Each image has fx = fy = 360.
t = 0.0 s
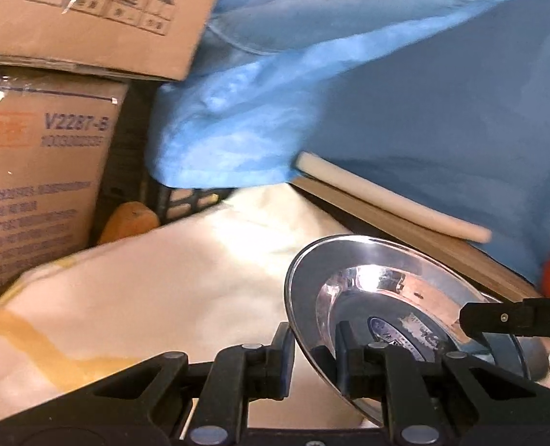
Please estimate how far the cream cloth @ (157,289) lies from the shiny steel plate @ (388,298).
The segment joining the cream cloth @ (157,289) and the shiny steel plate @ (388,298) has a length of 15.3 cm.

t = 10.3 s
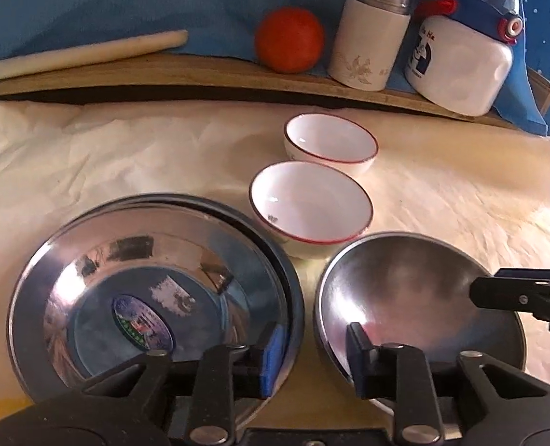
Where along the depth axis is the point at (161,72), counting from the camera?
The camera is separated from the point at (161,72) by 32.0 cm.

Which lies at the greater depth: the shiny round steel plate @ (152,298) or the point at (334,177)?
Between the point at (334,177) and the shiny round steel plate @ (152,298), the one that lies farther from the camera is the point at (334,177).

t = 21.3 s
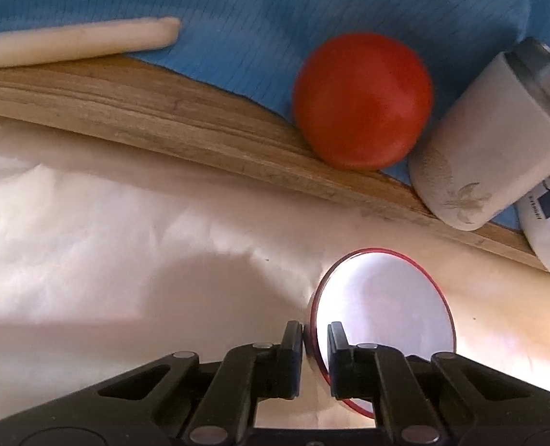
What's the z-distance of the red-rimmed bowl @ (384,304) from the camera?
Seen from the camera, the red-rimmed bowl @ (384,304) lies at a depth of 17.1 cm.

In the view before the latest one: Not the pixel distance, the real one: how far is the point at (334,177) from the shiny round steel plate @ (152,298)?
A string stretched from the point at (334,177) to the shiny round steel plate @ (152,298) would measure 16.6 cm.

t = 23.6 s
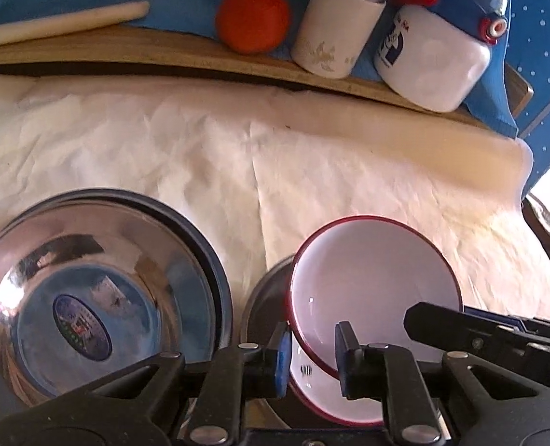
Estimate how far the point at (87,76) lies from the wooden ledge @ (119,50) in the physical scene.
The distance separating the wooden ledge @ (119,50) and the point at (87,76) is roughly 6.6 cm.

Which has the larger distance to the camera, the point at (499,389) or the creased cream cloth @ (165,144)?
Of the point at (499,389) and the creased cream cloth @ (165,144), the one sitting further away is the creased cream cloth @ (165,144).

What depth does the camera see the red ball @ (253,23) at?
The estimated depth of the red ball @ (253,23) from the camera is 29.2 cm.

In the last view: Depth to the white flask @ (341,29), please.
From the lens, the white flask @ (341,29) is about 29.1 cm away.

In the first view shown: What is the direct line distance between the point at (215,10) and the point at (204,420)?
The Euclidean distance from the point at (215,10) to the point at (204,420) measures 23.0 cm.

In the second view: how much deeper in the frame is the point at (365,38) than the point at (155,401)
Seen from the camera, the point at (365,38) lies further off than the point at (155,401) by about 23.9 cm.

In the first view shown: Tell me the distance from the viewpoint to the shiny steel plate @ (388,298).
Seen from the camera, the shiny steel plate @ (388,298) lies at a depth of 20.2 cm.

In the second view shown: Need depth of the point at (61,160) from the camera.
The distance from the camera to the point at (61,160) is 30.0 cm.

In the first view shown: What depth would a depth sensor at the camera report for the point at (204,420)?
The photo places the point at (204,420) at a depth of 6.3 cm.

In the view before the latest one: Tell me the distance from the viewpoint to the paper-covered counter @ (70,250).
The range from the camera to the paper-covered counter @ (70,250) is 18.1 cm.

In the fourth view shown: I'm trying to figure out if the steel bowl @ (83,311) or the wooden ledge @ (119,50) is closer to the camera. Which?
Of the steel bowl @ (83,311) and the wooden ledge @ (119,50), the lower depth value goes to the steel bowl.

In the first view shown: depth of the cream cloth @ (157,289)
The cream cloth @ (157,289) has a depth from the camera of 23.9 cm.

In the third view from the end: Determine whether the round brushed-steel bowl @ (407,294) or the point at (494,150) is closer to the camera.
Depth-wise, of the round brushed-steel bowl @ (407,294) and the point at (494,150), the nearer is the round brushed-steel bowl @ (407,294).

